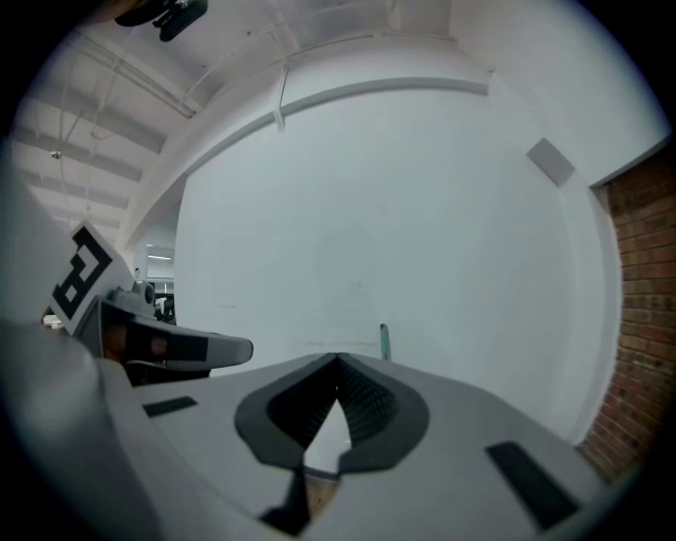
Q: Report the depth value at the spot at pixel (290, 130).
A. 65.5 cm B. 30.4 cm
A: A.
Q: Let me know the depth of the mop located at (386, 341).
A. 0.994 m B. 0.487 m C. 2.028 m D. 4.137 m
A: B.
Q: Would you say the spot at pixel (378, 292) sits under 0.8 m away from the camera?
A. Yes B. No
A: A.
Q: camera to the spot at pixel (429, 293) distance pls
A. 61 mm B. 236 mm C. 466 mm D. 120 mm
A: C.
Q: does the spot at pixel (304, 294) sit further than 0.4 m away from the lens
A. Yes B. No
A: A.
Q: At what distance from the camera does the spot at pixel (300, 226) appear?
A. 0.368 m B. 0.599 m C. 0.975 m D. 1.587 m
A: B.
